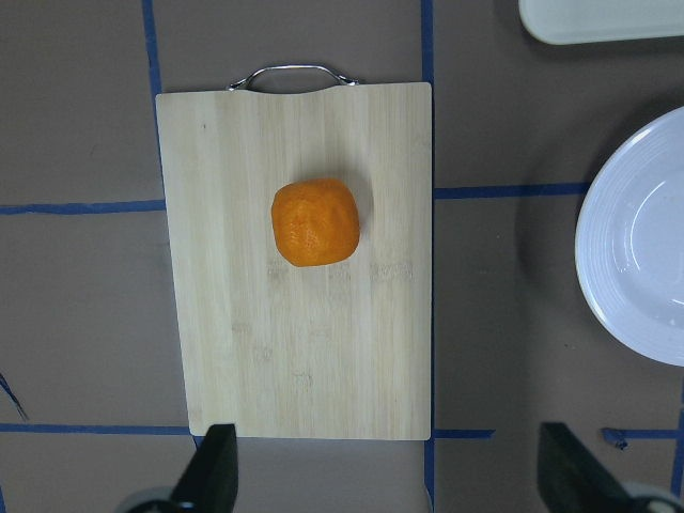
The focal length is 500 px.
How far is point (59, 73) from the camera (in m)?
0.449
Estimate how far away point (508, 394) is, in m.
0.480
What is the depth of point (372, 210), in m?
0.440
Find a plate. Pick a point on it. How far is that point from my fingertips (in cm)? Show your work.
Where the fingertips would meet: at (383, 436), depth ~ 16.0 cm
Plate: at (631, 224), depth ~ 42.4 cm
Ahead = object depth - fingertip depth = 42.4 - 16.0 = 26.4 cm
Right of the fingertips ~ 23.3 cm
Down from the fingertips ~ -8.6 cm
Distance = sqrt(ahead**2 + right**2 + down**2) = sqrt(26.4**2 + 23.3**2 + (-8.6)**2) = 36.2 cm
